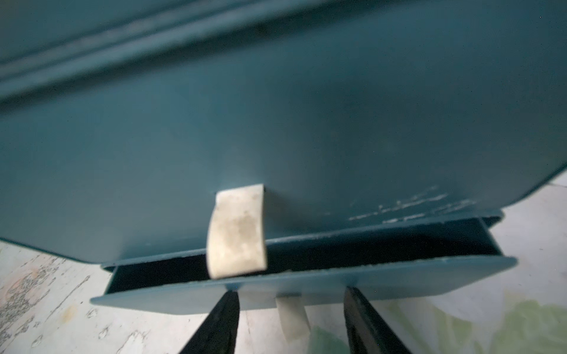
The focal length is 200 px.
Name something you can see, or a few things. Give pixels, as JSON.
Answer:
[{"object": "bottom drawer", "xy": [430, 276]}]

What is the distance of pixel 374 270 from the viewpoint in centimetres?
7.4

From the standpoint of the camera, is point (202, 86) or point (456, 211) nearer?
point (202, 86)

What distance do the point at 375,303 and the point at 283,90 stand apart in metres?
0.143

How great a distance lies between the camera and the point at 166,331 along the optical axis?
0.490ft

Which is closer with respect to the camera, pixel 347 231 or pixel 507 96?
pixel 507 96

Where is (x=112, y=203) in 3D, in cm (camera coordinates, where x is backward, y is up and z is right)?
(-6.1, -0.6, -5.3)

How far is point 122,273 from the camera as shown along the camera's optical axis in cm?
10.5

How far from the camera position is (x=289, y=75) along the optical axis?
3.7 centimetres

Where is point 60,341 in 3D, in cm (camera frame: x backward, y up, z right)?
(-16.2, -12.1, -18.4)

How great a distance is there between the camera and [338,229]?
80 millimetres

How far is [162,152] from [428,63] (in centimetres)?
5.8

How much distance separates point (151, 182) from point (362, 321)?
81 mm

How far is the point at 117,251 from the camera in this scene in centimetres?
8.8

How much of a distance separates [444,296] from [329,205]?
0.121 m

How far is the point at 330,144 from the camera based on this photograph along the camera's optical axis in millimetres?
48

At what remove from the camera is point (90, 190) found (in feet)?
0.183
